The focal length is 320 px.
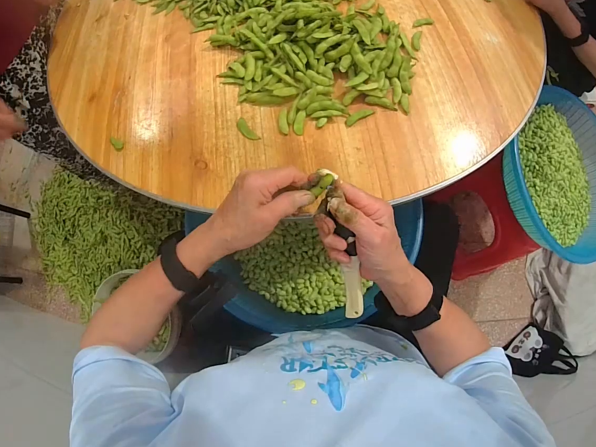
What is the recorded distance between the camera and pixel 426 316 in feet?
1.16

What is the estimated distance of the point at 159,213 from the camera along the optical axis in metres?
1.07

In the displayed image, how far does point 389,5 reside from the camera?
0.45m

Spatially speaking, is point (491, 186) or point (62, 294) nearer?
point (491, 186)

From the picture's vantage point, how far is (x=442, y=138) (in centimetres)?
41.1

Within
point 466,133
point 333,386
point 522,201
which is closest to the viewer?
point 333,386

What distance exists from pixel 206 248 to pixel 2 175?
200.1 cm

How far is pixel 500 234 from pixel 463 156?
459 mm

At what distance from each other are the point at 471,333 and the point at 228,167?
38.4cm

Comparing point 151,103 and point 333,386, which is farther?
point 151,103

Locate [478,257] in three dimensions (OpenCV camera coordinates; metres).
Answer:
(0.515, 0.101, 0.814)

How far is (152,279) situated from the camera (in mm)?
317

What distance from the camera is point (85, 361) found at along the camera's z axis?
259 millimetres

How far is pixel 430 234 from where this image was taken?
610mm

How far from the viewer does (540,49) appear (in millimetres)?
430

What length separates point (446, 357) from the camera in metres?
0.35

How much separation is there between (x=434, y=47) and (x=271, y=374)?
51.7 cm

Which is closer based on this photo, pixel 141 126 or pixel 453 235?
pixel 141 126

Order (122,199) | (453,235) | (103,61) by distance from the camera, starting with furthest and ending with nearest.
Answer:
(122,199) → (453,235) → (103,61)

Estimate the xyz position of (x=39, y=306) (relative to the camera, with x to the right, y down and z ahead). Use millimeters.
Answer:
(-1234, 426, 1152)

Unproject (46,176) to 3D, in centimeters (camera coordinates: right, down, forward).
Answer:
(-128.0, -22.6, 126.8)

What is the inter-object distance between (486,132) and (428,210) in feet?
0.77

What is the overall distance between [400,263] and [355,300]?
77 mm
